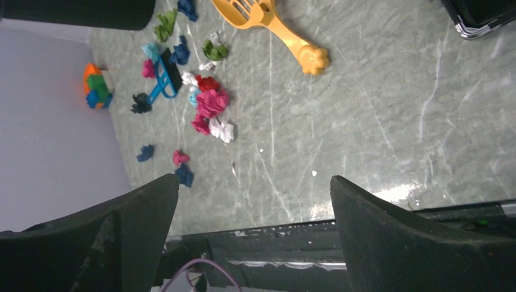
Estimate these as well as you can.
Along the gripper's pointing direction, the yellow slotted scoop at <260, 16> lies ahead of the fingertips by 29 centimetres.
